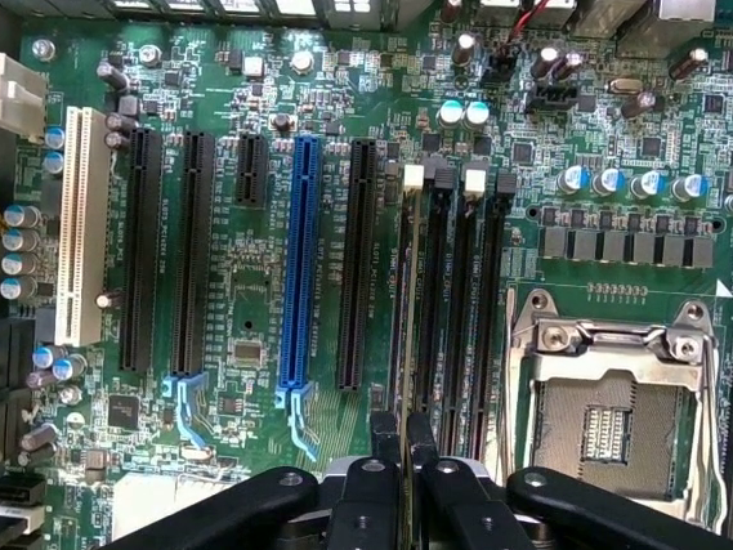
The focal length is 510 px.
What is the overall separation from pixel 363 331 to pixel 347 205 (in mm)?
46

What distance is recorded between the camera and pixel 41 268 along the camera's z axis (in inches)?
7.52

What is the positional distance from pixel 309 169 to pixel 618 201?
11.2 cm

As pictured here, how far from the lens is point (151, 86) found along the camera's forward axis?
19.1 cm

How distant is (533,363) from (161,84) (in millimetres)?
172

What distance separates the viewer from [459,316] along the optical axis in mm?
183

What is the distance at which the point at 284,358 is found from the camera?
0.597 ft

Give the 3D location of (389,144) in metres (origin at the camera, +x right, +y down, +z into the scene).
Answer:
(0.008, -0.048, 0.188)

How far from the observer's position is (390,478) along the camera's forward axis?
10.6 centimetres

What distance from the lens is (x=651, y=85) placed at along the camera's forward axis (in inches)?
7.24

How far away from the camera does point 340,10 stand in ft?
0.577

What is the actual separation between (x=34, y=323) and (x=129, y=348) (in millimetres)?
42

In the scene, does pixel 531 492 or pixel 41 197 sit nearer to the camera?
pixel 531 492

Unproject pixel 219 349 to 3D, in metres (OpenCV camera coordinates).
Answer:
(-0.056, 0.028, 0.191)

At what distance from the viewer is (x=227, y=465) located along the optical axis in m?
0.189

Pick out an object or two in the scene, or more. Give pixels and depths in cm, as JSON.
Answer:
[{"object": "ram", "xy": [403, 304], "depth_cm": 18.6}, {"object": "green motherboard", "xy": [244, 317], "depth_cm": 19.0}]

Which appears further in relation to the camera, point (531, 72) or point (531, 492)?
point (531, 72)
